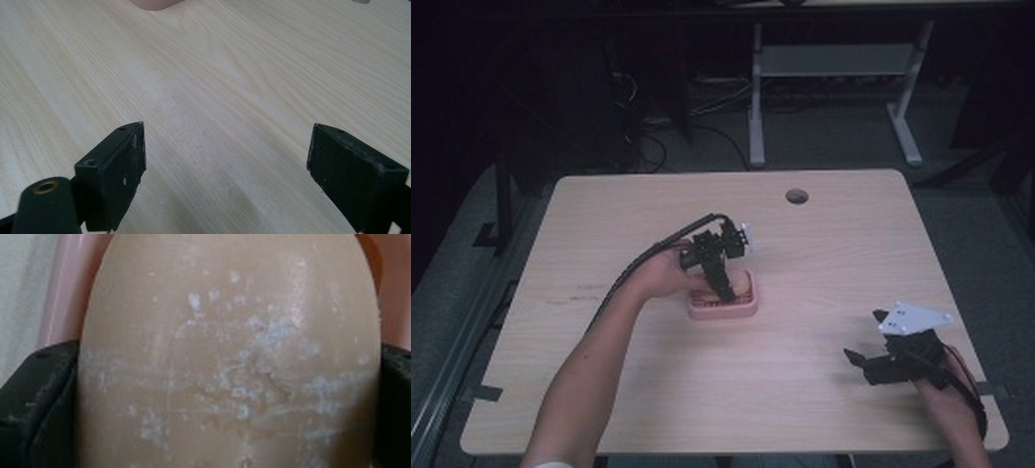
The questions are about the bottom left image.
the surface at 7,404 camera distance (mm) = 70
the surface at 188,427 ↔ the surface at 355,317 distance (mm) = 34
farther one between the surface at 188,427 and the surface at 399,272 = surface at 399,272
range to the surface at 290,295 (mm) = 75
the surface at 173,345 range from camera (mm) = 74
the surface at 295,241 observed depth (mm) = 77
